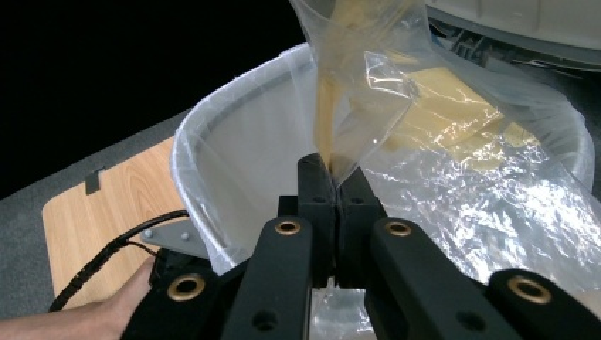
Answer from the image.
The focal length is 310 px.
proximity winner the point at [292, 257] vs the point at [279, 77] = The point at [292, 257]
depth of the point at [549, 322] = 50 millimeters
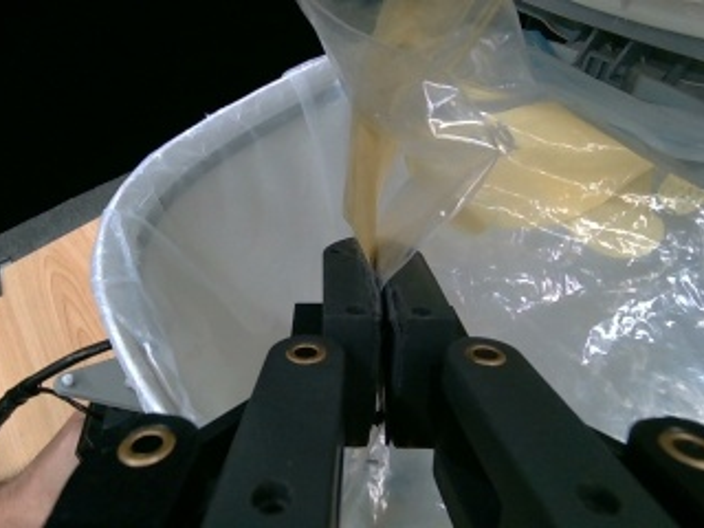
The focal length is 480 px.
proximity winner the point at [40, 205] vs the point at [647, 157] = The point at [647, 157]
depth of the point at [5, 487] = 298 millimeters
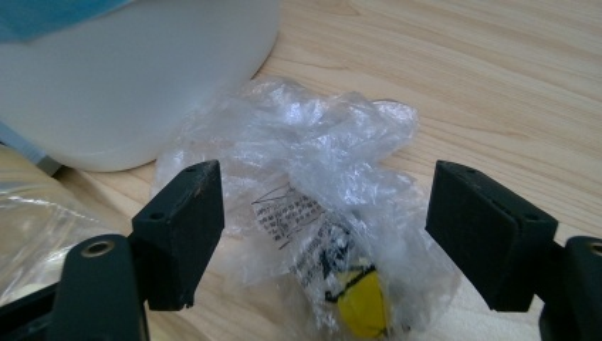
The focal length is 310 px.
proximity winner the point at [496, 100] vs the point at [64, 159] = The point at [64, 159]
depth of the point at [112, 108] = 126 millimeters
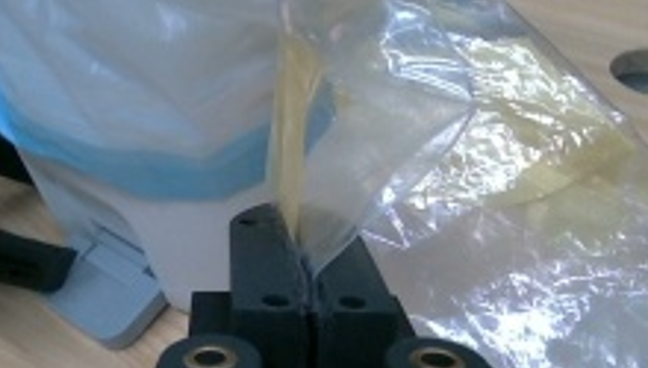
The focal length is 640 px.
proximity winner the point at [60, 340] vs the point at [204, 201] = The point at [204, 201]
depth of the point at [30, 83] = 197 millimeters
